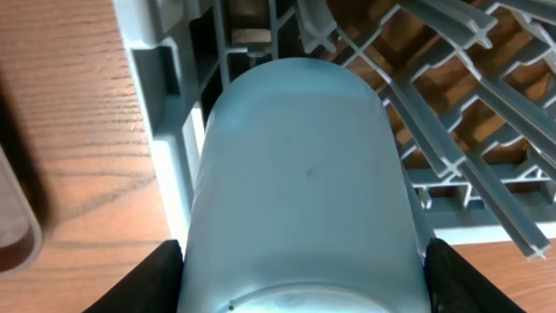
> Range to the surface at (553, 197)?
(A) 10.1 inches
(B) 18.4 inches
(A)
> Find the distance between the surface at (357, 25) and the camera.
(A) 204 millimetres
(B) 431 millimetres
(A)
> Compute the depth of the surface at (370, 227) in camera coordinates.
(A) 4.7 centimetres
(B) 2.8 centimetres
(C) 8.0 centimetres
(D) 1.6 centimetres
(C)
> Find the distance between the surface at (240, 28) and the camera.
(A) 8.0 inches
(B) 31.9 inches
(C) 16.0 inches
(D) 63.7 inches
(A)
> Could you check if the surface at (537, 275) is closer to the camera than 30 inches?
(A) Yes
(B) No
(A)
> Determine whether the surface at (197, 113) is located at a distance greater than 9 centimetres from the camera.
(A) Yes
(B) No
(A)
